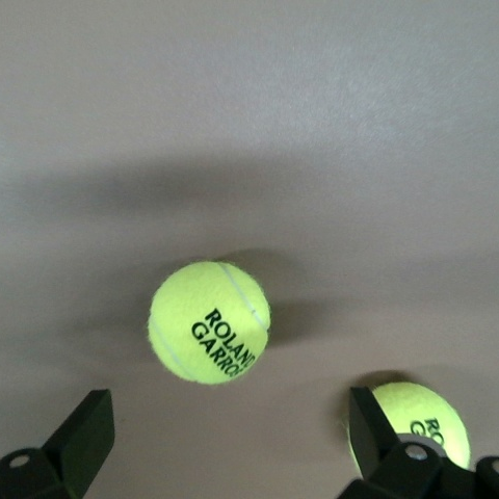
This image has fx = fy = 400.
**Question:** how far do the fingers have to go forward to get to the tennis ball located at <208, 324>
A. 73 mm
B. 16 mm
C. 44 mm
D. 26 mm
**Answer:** C.

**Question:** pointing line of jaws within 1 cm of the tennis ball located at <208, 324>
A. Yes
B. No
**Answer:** B.

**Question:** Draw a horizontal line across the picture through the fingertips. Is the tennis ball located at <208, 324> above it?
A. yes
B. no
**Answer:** A.

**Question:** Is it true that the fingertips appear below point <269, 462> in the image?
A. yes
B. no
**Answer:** B.

